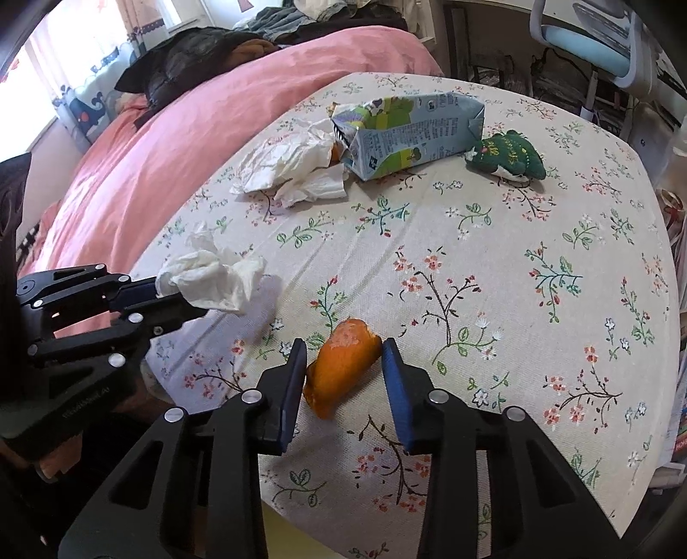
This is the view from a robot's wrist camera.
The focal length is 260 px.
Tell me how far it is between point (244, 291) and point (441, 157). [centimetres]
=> 18.8 cm
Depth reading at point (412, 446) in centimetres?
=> 6.4 cm
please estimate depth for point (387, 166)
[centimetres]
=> 18.5 cm
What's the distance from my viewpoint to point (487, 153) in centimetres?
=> 16.8 cm
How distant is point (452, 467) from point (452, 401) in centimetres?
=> 2.8 cm
